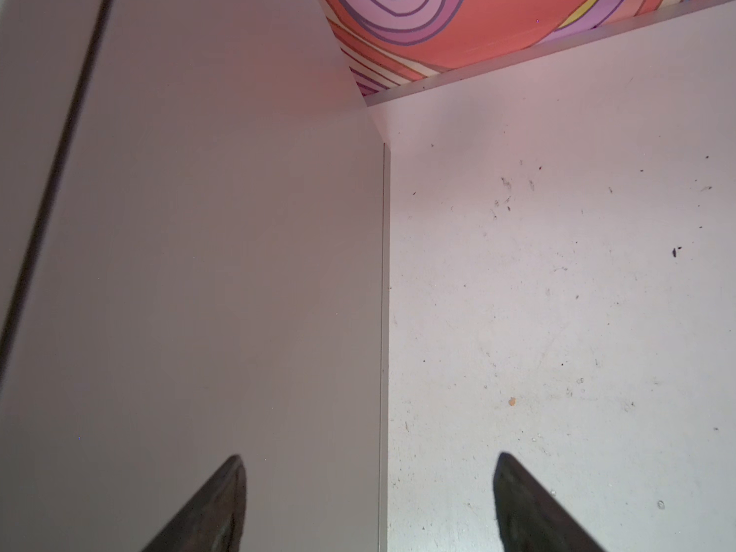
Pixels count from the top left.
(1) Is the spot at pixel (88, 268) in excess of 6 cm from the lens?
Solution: yes
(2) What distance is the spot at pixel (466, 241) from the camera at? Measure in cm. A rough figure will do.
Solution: I'd estimate 39 cm.
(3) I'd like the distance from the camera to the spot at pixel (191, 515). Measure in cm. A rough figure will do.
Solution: Roughly 7 cm.
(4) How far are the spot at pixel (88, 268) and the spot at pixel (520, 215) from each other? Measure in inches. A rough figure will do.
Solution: roughly 15 in
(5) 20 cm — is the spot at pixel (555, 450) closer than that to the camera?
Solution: no
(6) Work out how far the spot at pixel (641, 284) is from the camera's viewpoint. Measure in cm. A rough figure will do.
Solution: The spot at pixel (641, 284) sits about 32 cm away.
